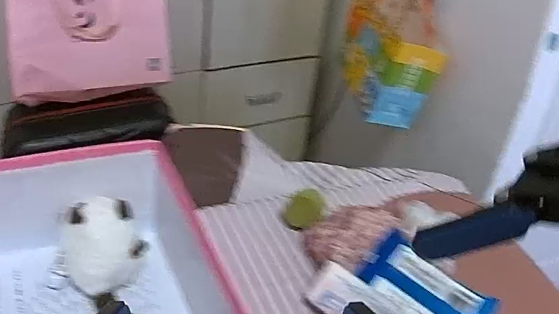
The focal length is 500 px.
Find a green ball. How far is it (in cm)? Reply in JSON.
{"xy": [304, 207], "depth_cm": 51.1}
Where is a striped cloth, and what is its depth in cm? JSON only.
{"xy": [247, 244], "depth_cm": 50.0}
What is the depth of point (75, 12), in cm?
86.5
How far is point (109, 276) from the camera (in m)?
0.404
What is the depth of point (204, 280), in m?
0.353
